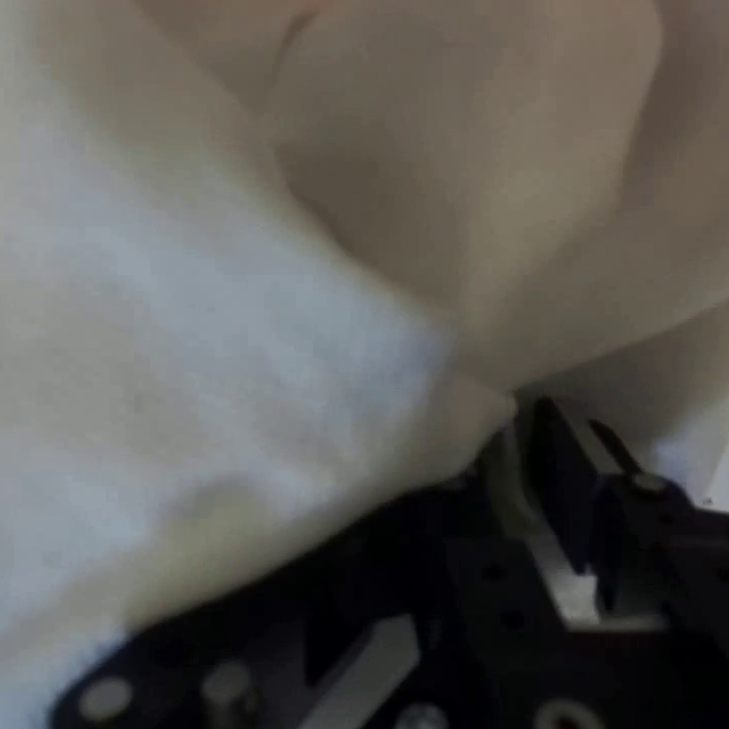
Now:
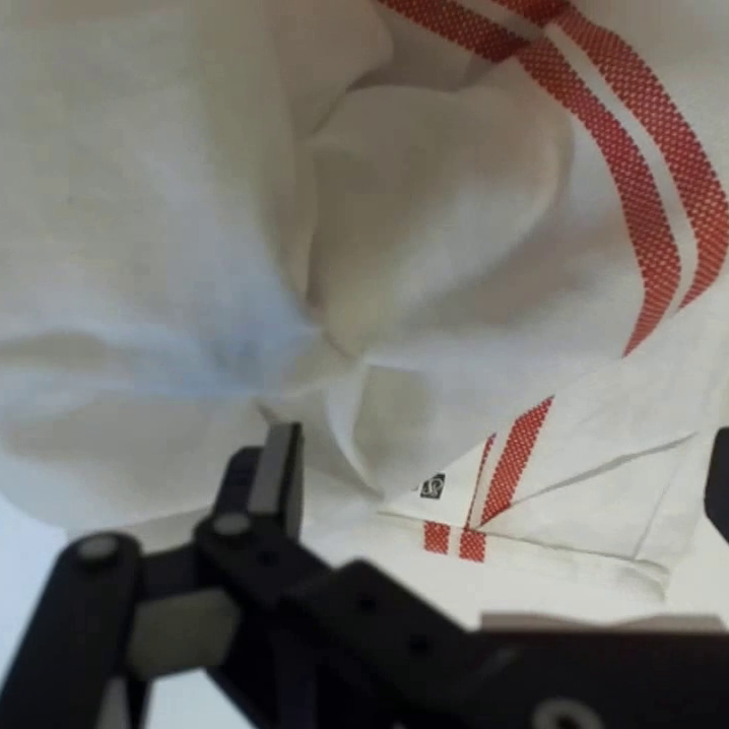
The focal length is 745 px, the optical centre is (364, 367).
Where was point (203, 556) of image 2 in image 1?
on the gripper
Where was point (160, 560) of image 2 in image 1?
on the gripper
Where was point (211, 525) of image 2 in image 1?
on the gripper
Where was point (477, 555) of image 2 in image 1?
hidden
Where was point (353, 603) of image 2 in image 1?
on the gripper
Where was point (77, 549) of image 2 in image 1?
on the gripper
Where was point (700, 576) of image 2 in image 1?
out of view
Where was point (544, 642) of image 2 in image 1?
on the gripper
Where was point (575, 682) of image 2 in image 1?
on the gripper
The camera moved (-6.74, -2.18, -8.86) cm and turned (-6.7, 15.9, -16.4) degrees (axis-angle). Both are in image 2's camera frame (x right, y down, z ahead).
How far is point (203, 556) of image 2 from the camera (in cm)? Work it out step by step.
Match in image 1: it moves with the camera, so can't triangulate
Depth ≈ 11.0 cm
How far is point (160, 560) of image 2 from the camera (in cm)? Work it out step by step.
Match in image 1: it moves with the camera, so can't triangulate
Depth ≈ 11.2 cm
